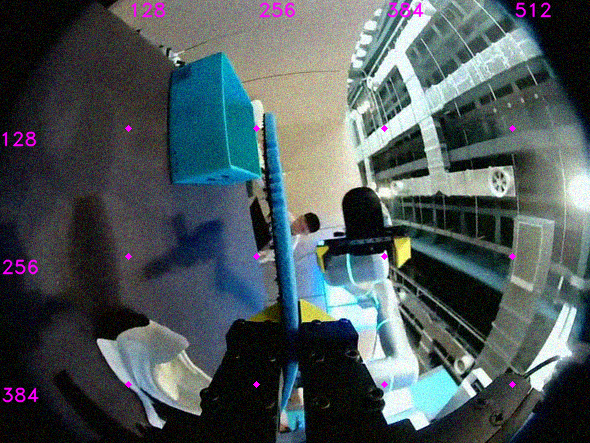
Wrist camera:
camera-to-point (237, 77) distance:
42.0 centimeters
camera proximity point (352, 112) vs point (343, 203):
Point (343, 203)
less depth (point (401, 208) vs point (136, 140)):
Point (136, 140)
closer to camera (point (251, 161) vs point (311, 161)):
Point (251, 161)
